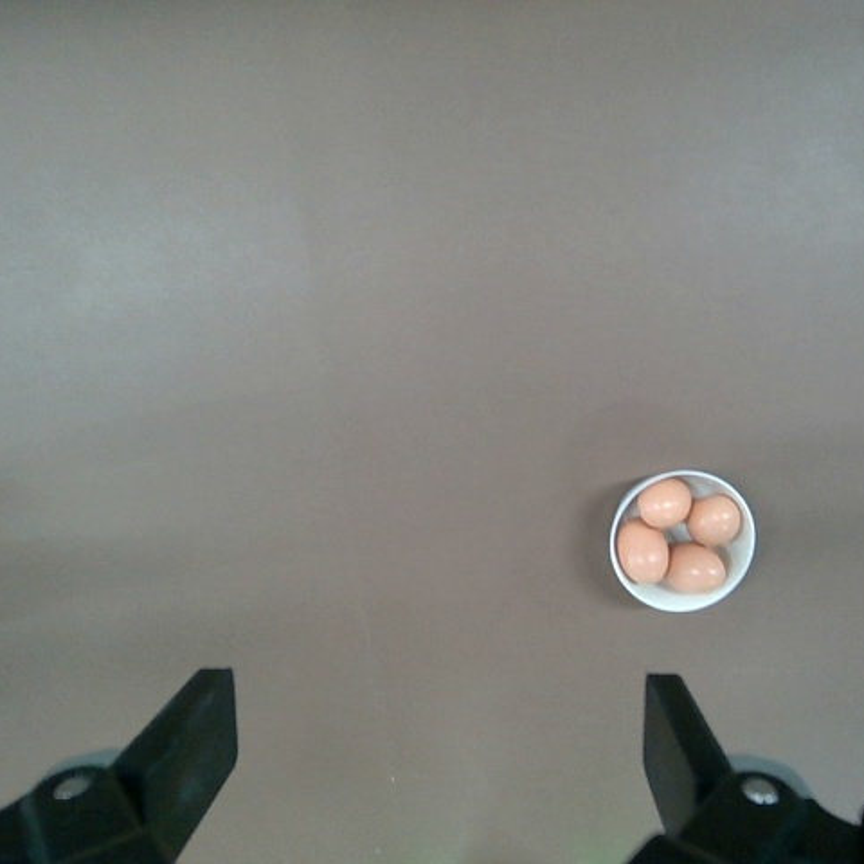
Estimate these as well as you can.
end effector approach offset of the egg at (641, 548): 39.6cm
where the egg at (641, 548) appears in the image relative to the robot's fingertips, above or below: above
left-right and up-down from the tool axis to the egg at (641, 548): 13.6cm to the right / 7.9cm down
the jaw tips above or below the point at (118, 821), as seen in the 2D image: above
